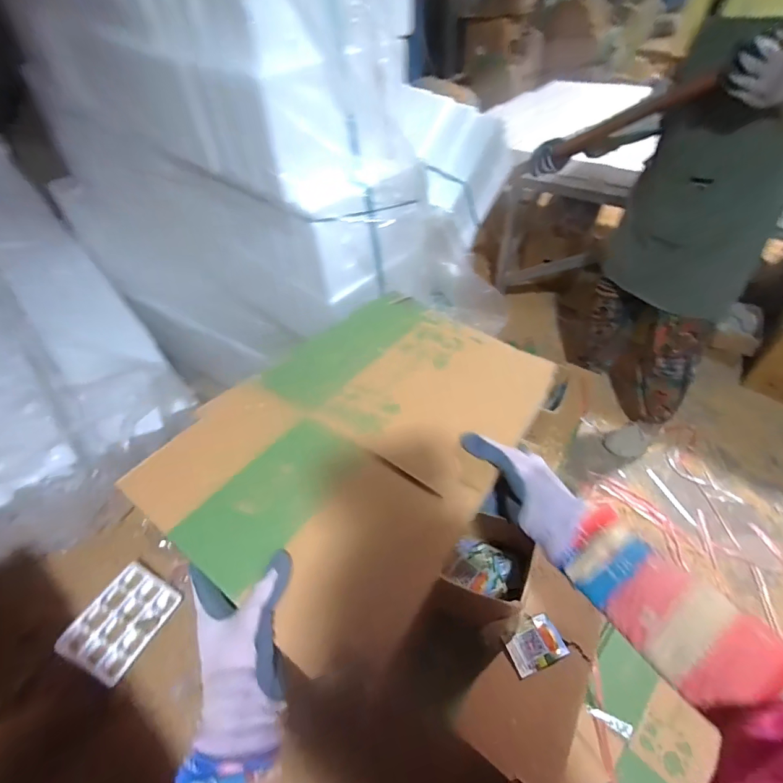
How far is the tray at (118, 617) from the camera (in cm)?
115.9
